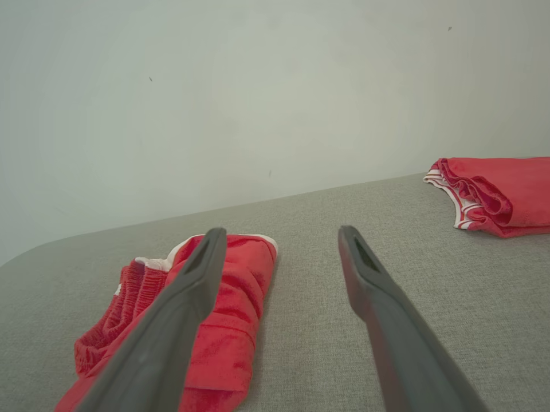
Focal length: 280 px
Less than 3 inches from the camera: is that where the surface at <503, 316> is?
no
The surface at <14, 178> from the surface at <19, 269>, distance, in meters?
0.383 meters
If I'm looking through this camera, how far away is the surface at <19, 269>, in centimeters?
50.6 centimeters
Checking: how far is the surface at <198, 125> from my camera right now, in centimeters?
61.7 centimeters
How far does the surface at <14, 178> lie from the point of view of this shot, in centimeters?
74.9 centimeters
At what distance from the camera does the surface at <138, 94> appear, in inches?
23.8 inches
